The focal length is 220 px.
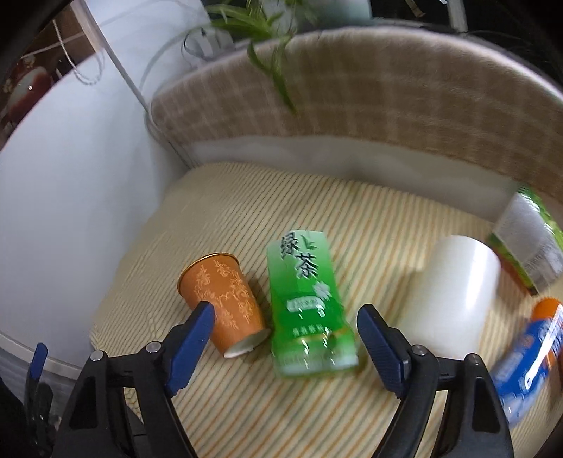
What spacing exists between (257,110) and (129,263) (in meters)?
0.359

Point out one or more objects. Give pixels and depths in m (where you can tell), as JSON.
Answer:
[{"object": "green tea bottle", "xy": [307, 310], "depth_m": 0.145}, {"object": "orange paper cup", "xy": [222, 299], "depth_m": 0.177}, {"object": "green box", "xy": [528, 239]}, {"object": "white tub", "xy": [453, 291], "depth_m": 0.110}]

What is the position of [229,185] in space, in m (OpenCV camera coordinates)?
(-0.094, -0.102, 0.367)

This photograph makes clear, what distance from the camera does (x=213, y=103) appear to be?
28.2 cm

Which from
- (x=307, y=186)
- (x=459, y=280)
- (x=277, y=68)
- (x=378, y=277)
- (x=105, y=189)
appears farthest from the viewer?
(x=105, y=189)

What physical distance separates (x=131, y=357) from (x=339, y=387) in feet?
0.553

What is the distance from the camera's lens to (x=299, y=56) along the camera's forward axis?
170mm

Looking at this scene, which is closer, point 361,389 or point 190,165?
point 361,389

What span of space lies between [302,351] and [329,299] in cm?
4.4

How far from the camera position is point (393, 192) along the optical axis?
252 mm

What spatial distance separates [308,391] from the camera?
0.164m

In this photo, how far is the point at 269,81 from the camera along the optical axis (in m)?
0.217

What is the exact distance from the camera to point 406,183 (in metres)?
0.253

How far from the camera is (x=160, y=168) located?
1.482ft

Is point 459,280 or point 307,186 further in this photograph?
point 307,186

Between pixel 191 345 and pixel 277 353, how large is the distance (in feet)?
0.250

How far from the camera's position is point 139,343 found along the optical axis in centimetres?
24.4

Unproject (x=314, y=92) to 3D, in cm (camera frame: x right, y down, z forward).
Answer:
(3.6, -17.6, 20.6)
